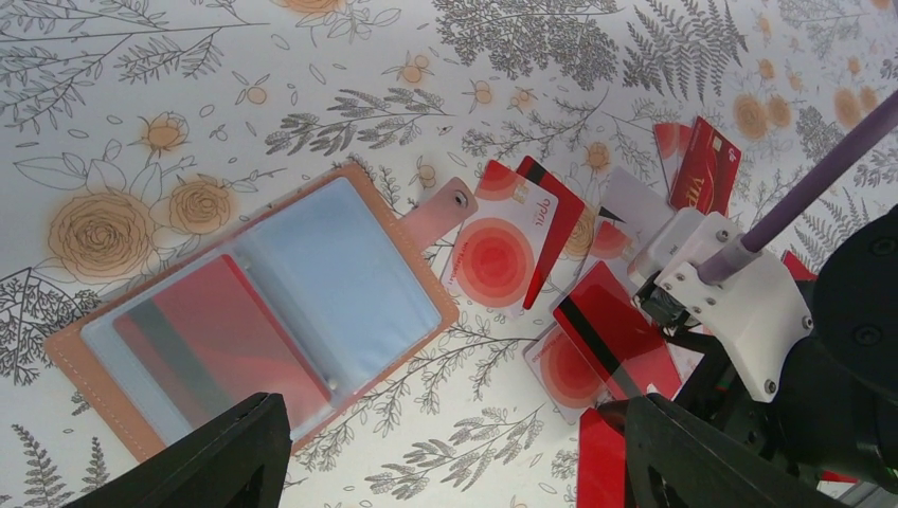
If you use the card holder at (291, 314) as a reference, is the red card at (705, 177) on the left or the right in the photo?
Right.

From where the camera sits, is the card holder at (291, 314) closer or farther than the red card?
Closer.

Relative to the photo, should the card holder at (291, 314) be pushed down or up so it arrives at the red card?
Up.

